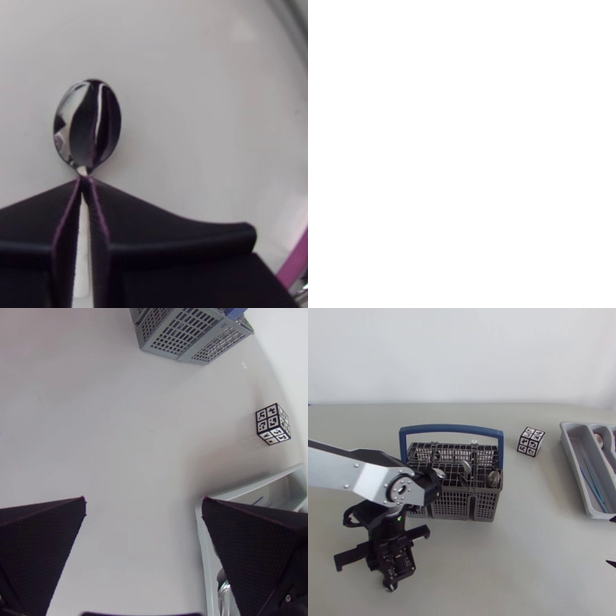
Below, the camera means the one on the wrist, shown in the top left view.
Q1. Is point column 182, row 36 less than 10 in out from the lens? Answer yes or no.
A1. yes

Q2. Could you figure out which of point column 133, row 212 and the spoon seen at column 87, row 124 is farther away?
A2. spoon seen at column 87, row 124

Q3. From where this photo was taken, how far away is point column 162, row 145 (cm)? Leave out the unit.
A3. 13.0

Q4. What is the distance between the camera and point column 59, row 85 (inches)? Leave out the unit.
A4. 3.7

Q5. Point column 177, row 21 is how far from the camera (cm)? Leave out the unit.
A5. 11.2

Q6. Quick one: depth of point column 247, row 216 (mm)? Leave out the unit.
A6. 203

